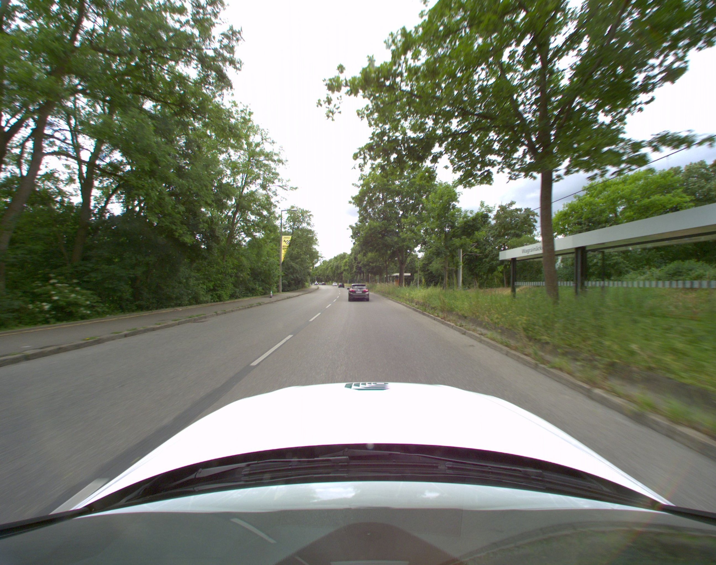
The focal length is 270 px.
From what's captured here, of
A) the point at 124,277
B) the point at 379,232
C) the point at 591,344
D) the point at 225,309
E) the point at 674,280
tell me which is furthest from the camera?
the point at 379,232

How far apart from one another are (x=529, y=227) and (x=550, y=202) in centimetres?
3468

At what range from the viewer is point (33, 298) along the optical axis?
31.0ft

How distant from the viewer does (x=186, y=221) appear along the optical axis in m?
13.2

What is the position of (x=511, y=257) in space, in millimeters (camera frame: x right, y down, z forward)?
(6871, -1058, 12422)

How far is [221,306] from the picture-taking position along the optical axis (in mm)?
16598

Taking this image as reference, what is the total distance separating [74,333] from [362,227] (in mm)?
23203

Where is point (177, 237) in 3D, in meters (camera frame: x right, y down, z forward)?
(-8.82, -2.06, 12.75)

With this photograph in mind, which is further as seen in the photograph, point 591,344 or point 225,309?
point 225,309

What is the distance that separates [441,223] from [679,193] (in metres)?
32.6

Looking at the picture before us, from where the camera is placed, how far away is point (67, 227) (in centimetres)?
1166

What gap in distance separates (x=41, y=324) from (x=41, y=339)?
10.7ft

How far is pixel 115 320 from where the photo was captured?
999 centimetres

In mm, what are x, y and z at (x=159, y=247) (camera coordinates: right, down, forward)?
(-10608, -1719, 13962)

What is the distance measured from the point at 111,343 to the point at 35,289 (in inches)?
227

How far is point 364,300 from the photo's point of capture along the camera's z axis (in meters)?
24.0

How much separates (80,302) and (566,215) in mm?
39239

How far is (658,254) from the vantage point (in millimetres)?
23820

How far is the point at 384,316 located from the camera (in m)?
12.3

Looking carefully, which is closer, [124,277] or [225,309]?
[124,277]

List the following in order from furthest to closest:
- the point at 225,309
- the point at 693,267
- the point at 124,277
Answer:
the point at 693,267, the point at 225,309, the point at 124,277

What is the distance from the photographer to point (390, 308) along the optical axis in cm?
1622

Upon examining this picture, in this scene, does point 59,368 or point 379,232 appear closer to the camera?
point 59,368
